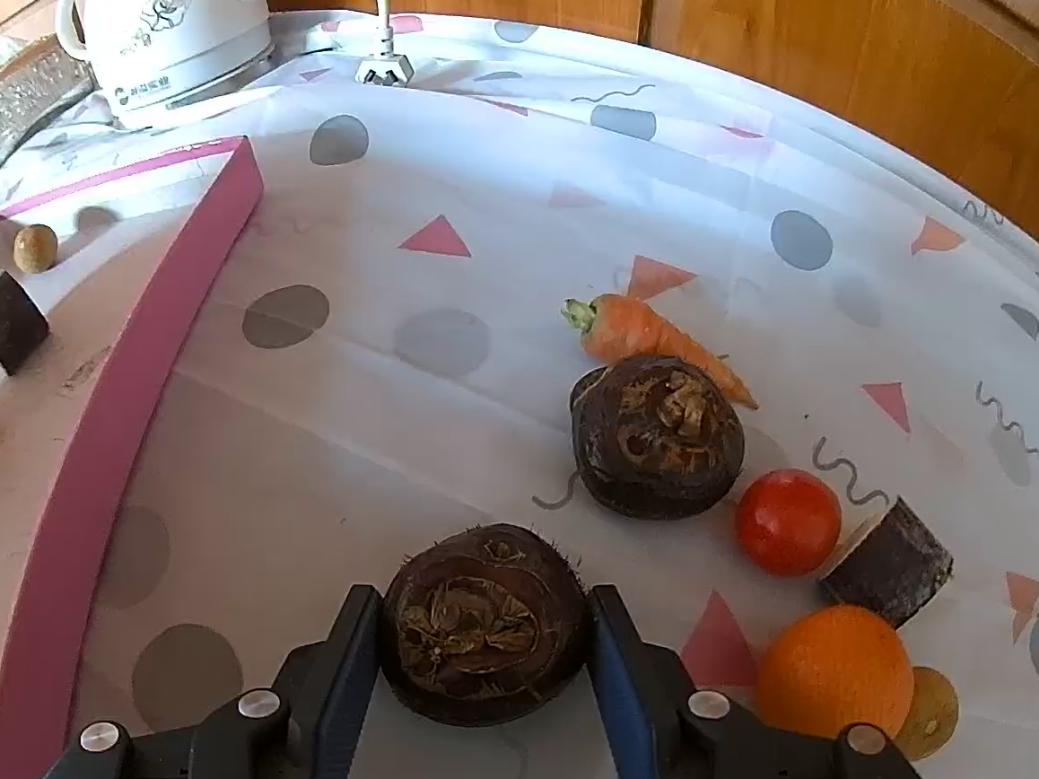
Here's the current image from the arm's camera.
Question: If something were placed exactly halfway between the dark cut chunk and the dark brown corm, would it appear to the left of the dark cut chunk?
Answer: yes

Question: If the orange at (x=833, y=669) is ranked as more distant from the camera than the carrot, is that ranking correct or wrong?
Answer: wrong

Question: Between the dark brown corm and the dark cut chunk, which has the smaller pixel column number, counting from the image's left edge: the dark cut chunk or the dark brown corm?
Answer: the dark brown corm

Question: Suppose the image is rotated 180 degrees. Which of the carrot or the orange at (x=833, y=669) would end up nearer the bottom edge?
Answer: the carrot

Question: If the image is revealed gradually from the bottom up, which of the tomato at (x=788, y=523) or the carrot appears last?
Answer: the carrot

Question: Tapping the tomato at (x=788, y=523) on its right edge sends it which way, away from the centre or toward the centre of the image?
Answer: toward the centre

